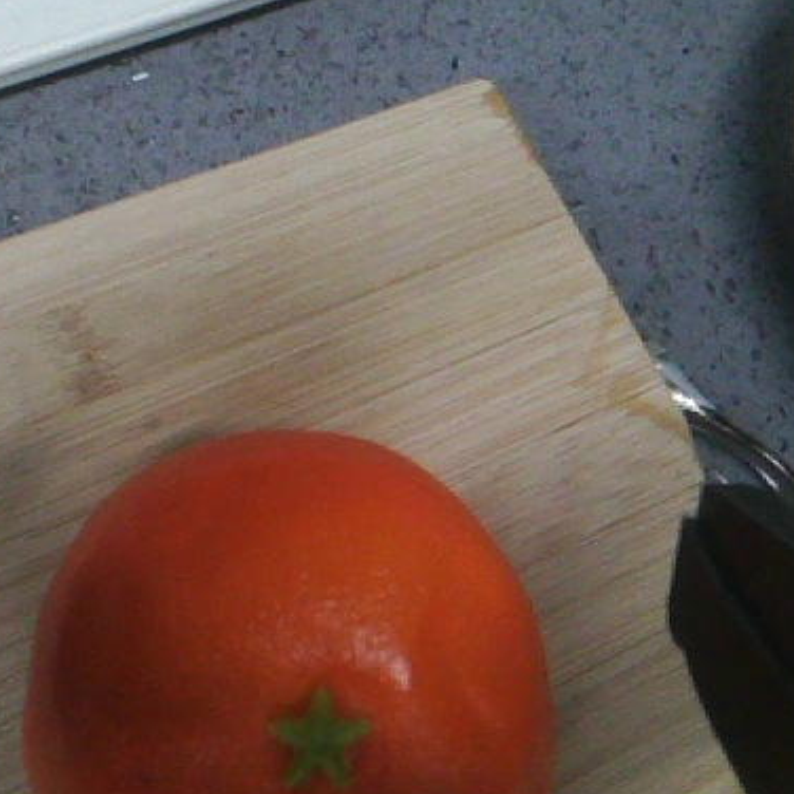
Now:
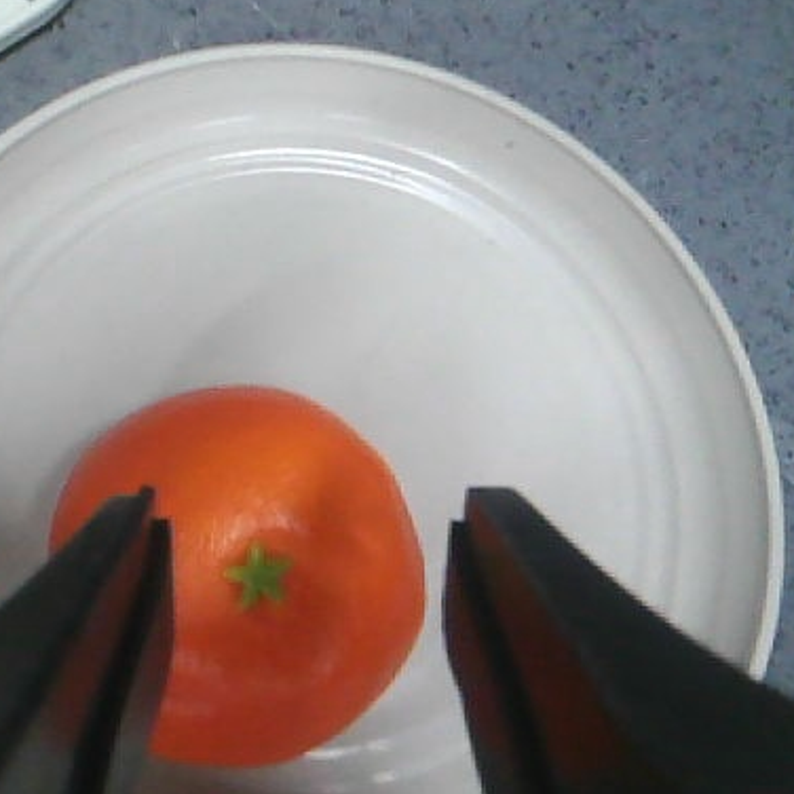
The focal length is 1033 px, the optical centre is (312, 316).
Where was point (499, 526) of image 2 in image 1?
on the gripper
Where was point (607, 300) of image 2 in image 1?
out of view
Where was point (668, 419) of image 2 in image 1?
out of view
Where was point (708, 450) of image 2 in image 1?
out of view
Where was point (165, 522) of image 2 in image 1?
on the gripper
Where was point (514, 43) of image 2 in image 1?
out of view
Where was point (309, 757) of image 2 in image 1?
out of view
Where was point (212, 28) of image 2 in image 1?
out of view
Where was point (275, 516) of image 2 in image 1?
moved
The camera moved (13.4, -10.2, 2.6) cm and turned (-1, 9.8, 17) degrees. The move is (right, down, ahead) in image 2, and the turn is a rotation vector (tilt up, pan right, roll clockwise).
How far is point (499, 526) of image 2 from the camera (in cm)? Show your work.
Match in image 1: it moves with the camera, so can't triangulate
Estimated depth ≈ 10.5 cm
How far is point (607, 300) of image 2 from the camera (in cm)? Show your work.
Match in image 1: out of view, so can't triangulate
Estimated depth ≈ 25.6 cm
